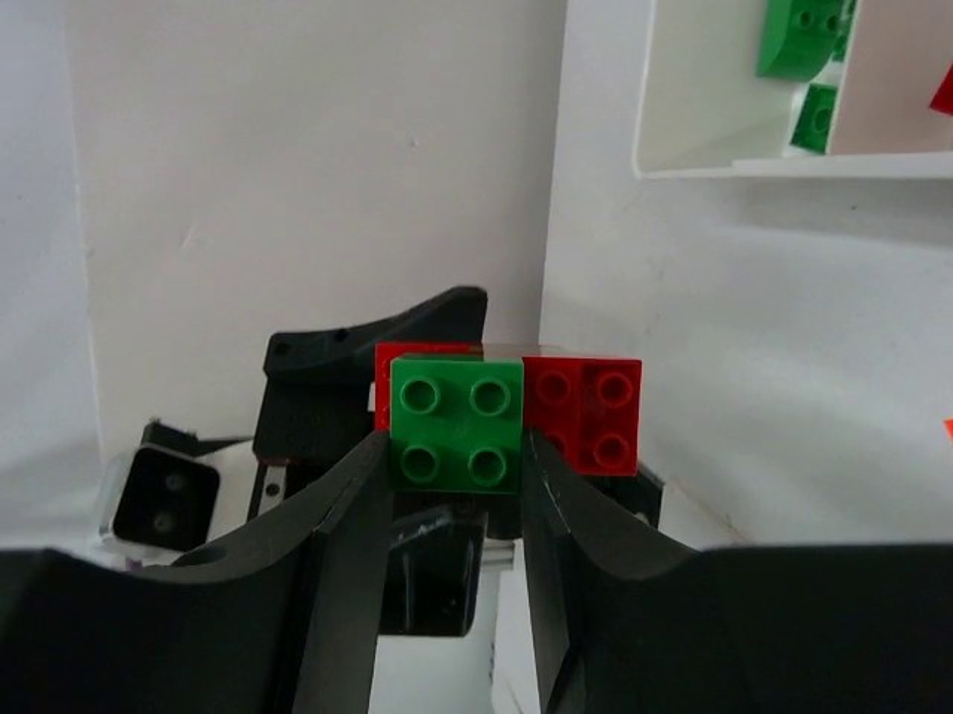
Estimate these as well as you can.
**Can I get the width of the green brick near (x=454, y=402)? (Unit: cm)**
Approximately 3.0 cm.

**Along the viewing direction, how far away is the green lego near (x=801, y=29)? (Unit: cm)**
Approximately 29.3 cm.

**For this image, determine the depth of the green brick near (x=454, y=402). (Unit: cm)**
Approximately 13.8 cm.

